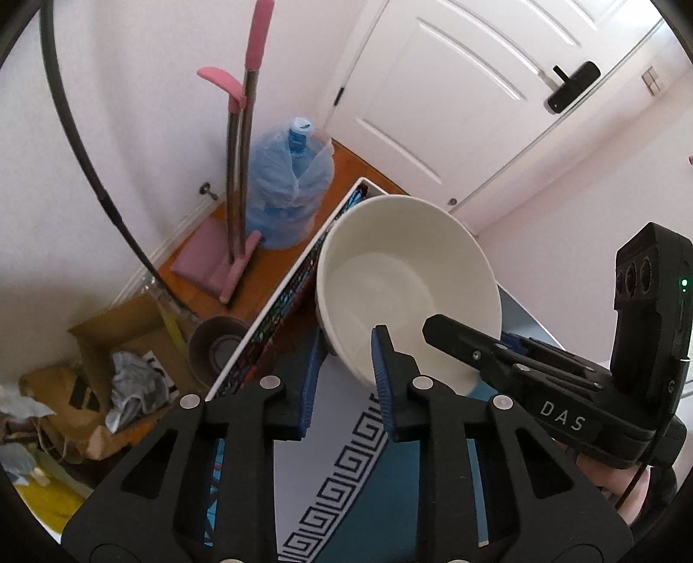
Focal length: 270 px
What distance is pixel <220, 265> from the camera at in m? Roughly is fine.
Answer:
approximately 0.83 m
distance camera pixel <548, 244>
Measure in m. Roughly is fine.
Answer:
approximately 0.70 m
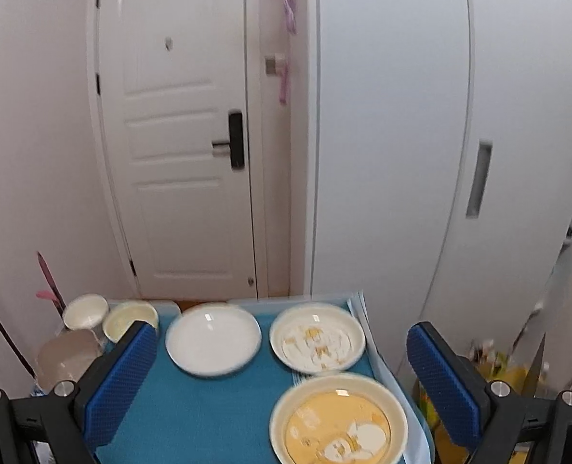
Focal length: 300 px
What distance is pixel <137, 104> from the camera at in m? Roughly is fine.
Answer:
approximately 1.21 m
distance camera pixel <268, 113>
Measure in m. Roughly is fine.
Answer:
approximately 1.28 m
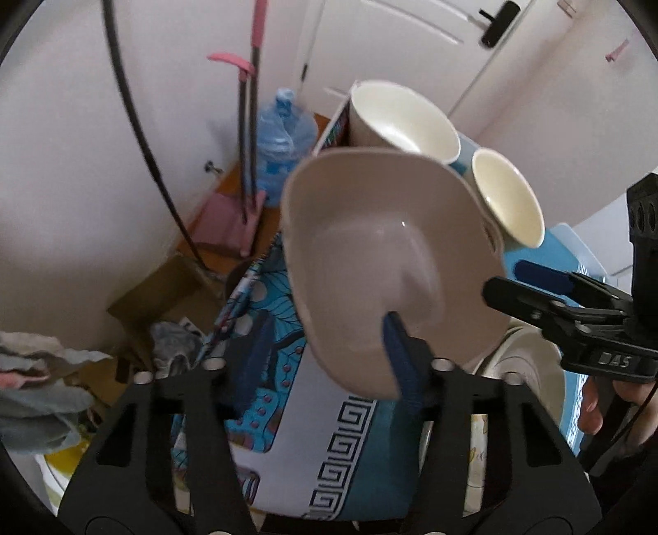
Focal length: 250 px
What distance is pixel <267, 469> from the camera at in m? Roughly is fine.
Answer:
approximately 0.12 m
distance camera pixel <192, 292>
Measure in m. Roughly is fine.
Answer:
approximately 0.82 m
